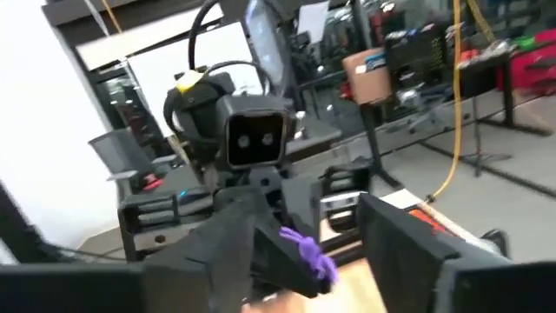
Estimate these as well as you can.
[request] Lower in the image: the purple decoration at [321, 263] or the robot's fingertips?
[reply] The purple decoration at [321, 263]
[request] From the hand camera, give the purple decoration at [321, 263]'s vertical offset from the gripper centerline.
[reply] Down 4.2 cm
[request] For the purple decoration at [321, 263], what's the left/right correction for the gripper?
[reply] Right 0.8 cm
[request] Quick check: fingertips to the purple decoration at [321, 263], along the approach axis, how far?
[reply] Approx. 1.4 cm
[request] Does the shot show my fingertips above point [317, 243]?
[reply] Yes
